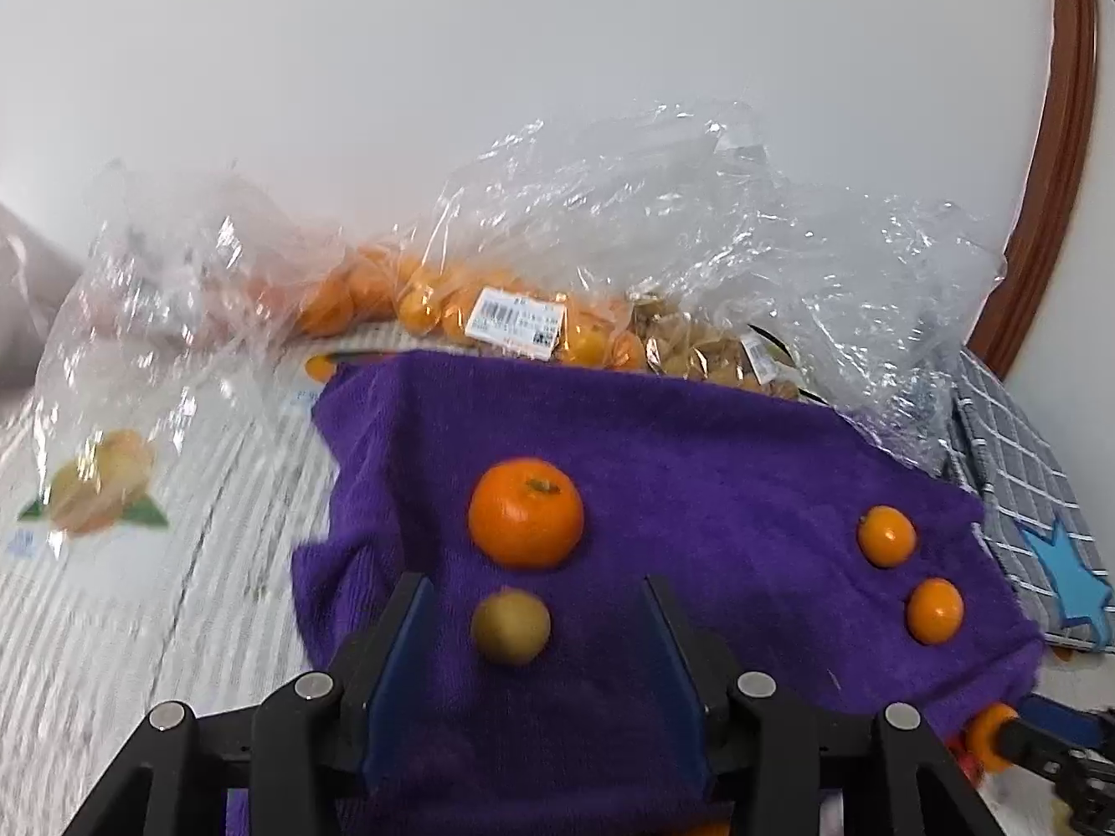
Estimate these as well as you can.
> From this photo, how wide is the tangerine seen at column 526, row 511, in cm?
Approximately 4.1 centimetres.
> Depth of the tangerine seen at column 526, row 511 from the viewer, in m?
The depth is 0.178 metres.
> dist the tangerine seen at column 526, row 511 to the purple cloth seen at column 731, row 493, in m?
The distance is about 0.136 metres.
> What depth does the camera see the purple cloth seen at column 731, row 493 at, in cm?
Maybe 26.0 centimetres.
